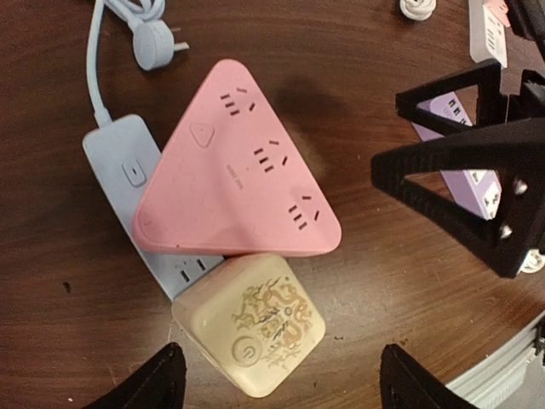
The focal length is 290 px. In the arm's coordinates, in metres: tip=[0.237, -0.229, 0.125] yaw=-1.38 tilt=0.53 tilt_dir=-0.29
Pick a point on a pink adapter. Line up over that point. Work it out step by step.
Pink adapter: at (232, 191)
Where the gripper would land: (264, 331)
Offset right in the picture ≈ -0.011 m
Offset up in the picture ≈ 0.067 m
Picture right, in the arm's axes = (cos(yaw), sin(yaw)) = (cos(-1.38), sin(-1.38)) = (0.190, -0.982)
Picture up, in the arm's axes = (-sin(yaw), cos(yaw)) = (0.982, 0.190)
Move = offset right · picture right + offset up · picture up = -0.011 · (0.190, -0.982) + 0.067 · (0.982, 0.190) = (0.064, 0.024) m
Target = tip + move = (0.237, -0.229) + (0.064, 0.024) = (0.301, -0.205) m
Distance to move = √(0.064² + 0.024²) = 0.068 m
Lined up before moving (within 0.02 m)? 0.068 ≥ 0.02, so no
